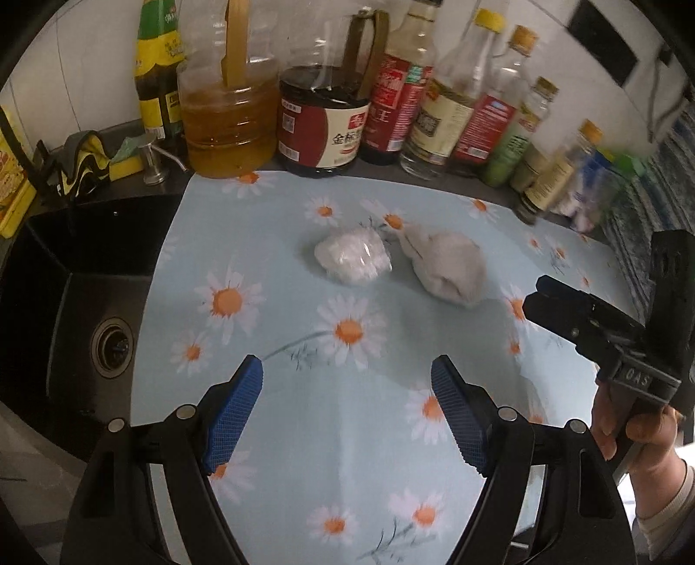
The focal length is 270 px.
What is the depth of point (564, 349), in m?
0.258
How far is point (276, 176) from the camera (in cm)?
28.7
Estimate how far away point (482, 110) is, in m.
0.247
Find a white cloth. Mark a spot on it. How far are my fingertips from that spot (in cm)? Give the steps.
Where the fingertips would meet: pixel (348, 360), depth: about 13.1 cm
White cloth: pixel (450, 267), depth: about 21.1 cm
Forward = object depth - fingertip depth = 21.1 - 13.1 = 8.0 cm
Right of the fingertips: about 8.4 cm
Down from the fingertips: about -5.3 cm
Straight-line distance = sqrt(forward^2 + right^2 + down^2) = sqrt(8.0^2 + 8.4^2 + (-5.3)^2) = 12.8 cm
